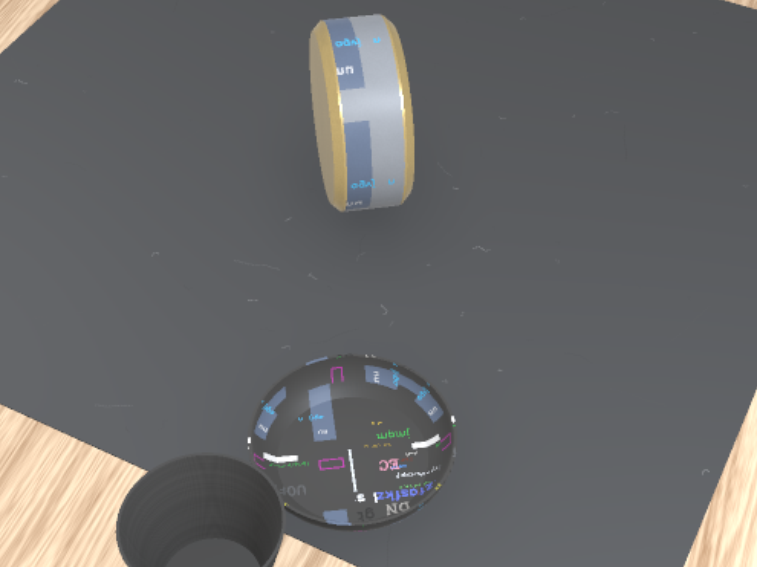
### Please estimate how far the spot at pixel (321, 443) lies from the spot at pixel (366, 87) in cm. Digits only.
15.0

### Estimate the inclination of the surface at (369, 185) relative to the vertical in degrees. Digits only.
6

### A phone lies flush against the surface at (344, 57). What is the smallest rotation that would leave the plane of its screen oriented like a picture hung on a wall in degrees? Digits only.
76

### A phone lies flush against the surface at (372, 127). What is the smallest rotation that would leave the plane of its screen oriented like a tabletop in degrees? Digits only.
58

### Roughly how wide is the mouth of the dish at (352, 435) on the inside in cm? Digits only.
7.9

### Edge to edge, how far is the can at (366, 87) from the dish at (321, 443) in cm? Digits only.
7.8

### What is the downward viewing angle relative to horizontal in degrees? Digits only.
48

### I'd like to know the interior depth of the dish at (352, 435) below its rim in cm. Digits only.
1.5

